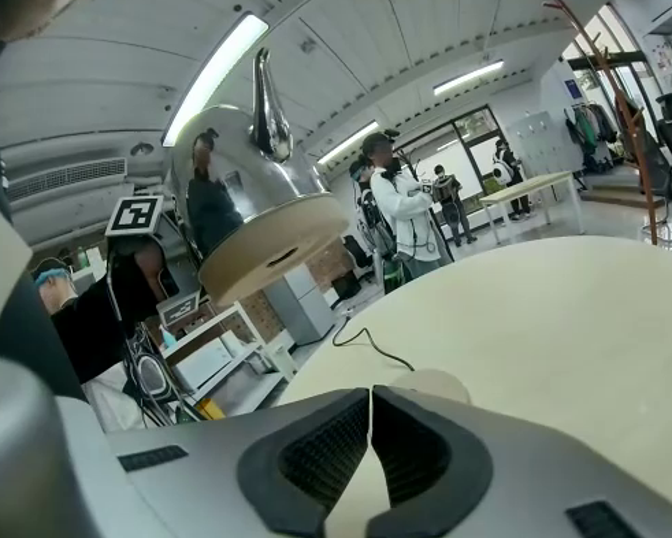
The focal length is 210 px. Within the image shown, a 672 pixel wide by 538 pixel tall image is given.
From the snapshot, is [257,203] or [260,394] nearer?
[257,203]

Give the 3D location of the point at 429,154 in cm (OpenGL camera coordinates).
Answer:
(205.4, 271.8, -416.3)

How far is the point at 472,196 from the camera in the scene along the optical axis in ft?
13.08

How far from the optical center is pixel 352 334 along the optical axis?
2.174 feet

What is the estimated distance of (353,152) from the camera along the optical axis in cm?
465.7

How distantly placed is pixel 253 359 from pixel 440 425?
272.9 cm

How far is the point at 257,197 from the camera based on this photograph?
0.15 meters

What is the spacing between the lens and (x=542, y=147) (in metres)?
2.54

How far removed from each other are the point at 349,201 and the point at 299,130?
7.871 feet

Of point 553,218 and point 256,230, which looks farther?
point 553,218

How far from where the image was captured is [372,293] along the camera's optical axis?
374.5cm

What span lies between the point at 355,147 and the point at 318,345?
4.18m

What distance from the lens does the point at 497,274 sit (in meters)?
0.48

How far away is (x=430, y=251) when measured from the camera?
124.4 centimetres

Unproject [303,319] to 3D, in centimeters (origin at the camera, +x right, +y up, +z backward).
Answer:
(-47.3, -70.7, -288.0)

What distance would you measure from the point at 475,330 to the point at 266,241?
0.40 metres

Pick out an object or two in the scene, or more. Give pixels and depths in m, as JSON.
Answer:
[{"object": "kettle", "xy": [247, 163], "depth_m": 0.156}]

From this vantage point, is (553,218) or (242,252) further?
(553,218)
